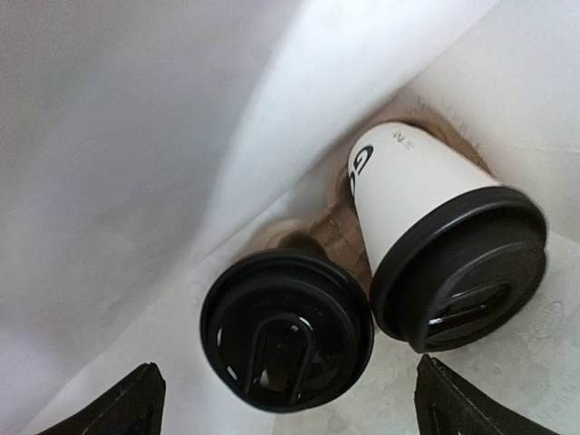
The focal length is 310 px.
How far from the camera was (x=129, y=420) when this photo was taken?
0.07 metres

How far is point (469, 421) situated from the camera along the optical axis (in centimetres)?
5.6

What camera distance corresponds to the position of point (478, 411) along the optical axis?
0.06 m

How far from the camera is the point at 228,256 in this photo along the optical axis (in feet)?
0.84

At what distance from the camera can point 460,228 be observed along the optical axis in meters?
0.10

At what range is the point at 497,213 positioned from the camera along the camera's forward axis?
0.10 m

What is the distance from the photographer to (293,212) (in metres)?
0.24

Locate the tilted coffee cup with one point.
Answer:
[417,190]
